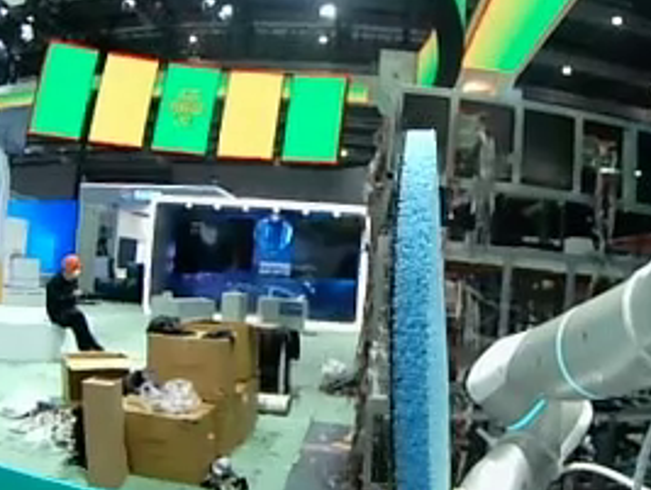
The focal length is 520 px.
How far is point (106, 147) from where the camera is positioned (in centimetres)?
691.2

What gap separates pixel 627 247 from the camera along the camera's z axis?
235.1cm

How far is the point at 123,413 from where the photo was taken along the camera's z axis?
8.835 feet

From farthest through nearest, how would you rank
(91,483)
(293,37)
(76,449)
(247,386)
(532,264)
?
(293,37) → (247,386) → (76,449) → (91,483) → (532,264)

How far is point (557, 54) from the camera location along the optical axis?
6.574 meters

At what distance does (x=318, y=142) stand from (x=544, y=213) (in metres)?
4.953

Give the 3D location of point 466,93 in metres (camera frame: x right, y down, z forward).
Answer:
(0.617, -0.706, 2.246)

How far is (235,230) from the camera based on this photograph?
22.078ft

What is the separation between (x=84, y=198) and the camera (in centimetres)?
683.5

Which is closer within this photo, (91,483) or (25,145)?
(91,483)

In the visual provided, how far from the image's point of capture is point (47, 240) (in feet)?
21.258

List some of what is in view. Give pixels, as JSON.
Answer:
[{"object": "insole", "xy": [420, 335]}]

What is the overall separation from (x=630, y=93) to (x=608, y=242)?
5.763 meters

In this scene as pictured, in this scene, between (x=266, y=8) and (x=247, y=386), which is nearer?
(x=247, y=386)

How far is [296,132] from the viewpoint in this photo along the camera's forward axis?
700.5cm

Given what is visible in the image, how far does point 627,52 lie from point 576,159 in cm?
558.1

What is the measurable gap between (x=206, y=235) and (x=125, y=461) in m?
4.292

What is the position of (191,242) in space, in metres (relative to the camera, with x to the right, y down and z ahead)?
(-1.801, -0.062, 6.755)
